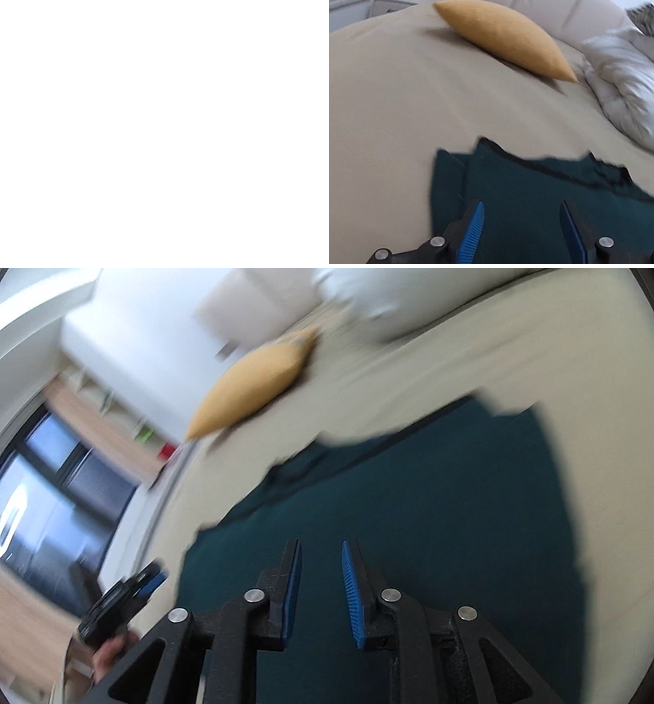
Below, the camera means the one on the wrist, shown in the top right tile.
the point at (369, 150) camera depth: 0.174 meters.
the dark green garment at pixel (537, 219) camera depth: 0.174 meters.
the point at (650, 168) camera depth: 0.382 meters.
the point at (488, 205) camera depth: 0.170 meters.
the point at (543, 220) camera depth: 0.176 meters.
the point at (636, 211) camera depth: 0.237 meters.
